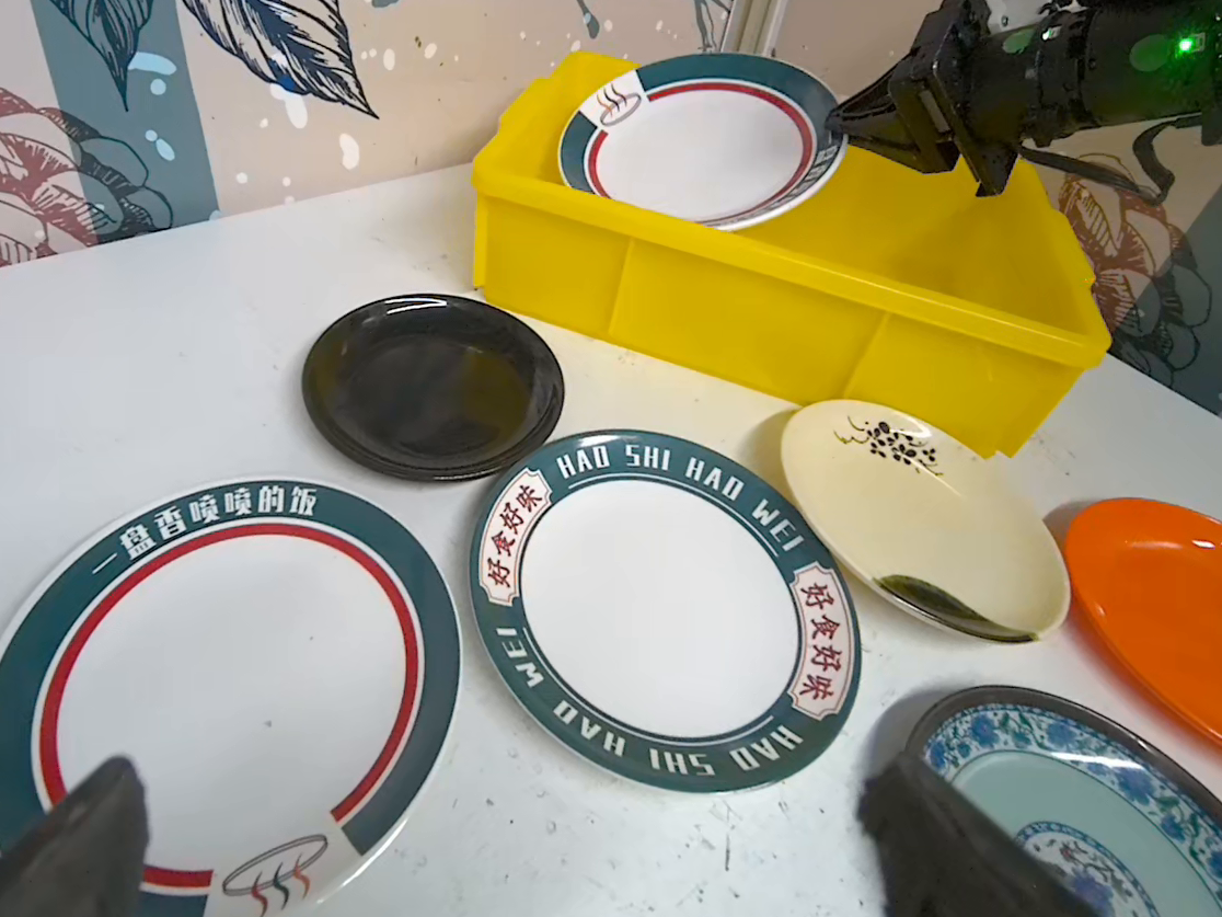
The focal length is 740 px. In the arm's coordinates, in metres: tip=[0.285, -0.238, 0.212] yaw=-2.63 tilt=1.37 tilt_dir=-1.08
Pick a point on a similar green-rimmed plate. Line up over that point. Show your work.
Similar green-rimmed plate: pixel (232, 694)
Going straight down, the gripper lands: below the picture
Offset right in the picture ≈ -0.090 m
Offset up in the picture ≈ 0.121 m
Picture right, in the arm's axes = (cos(yaw), sin(yaw)) = (cos(-2.63), sin(-2.63)) = (-0.872, -0.490)
Picture up, in the arm's axes = (-sin(yaw), cos(yaw)) = (0.490, -0.872)
Move = offset right * picture right + offset up * picture up = -0.090 * (-0.872, -0.490) + 0.121 * (0.490, -0.872) = (0.138, -0.061) m
Target = tip + move = (0.285, -0.238) + (0.138, -0.061) = (0.423, -0.299) m
Distance to move = sqrt(0.138^2 + (-0.061)^2) = 0.151 m
Lined up already (within 0.02 m)? 0.151 >= 0.02, so no
